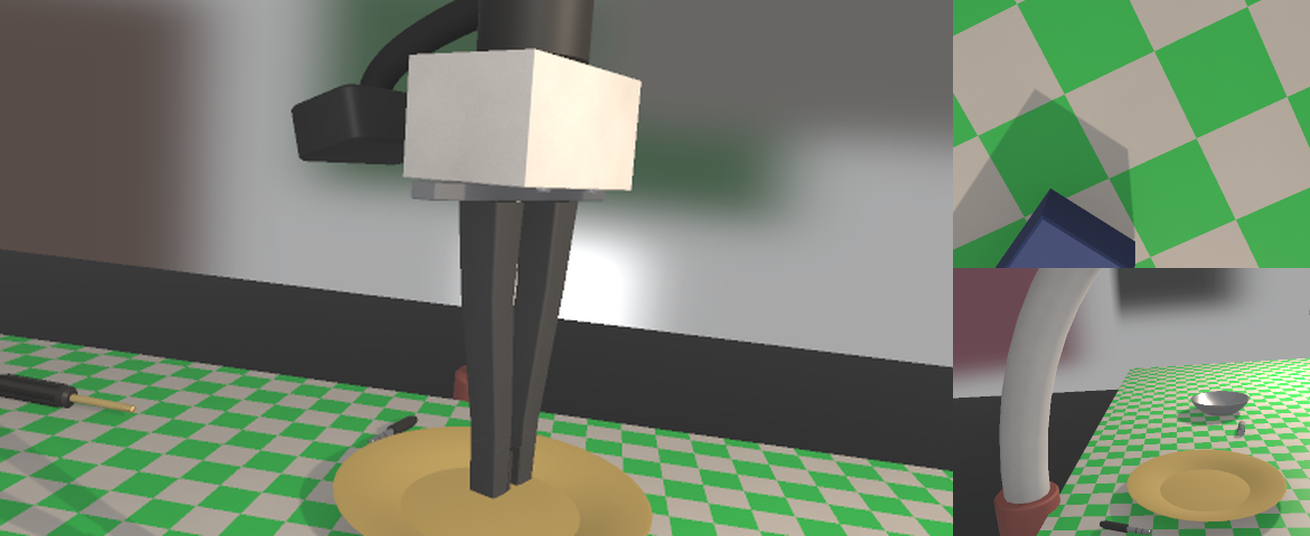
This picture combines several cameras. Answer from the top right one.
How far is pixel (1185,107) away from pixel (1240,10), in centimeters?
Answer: 4cm
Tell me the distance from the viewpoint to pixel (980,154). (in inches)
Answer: 10in
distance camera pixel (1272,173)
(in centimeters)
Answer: 26cm
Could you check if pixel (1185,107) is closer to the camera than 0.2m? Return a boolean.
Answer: false
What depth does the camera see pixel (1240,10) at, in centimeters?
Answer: 24cm
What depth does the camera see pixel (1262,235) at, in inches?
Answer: 10in
